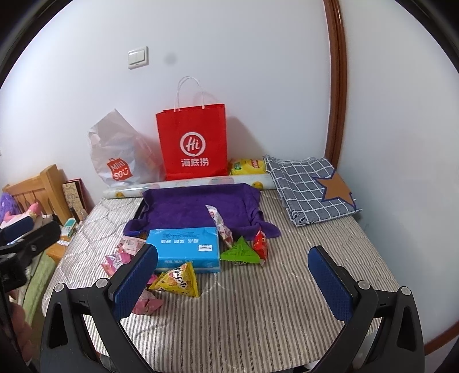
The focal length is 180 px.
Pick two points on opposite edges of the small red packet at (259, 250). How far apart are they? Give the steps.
Physical size ~ 7.2 cm
Endpoints: (259, 229), (260, 264)
Size in pixels = sqrt((260 - 259)**2 + (264 - 229)**2) = 35 px
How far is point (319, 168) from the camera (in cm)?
60.2
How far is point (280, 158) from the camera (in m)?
0.731
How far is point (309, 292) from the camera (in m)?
0.283
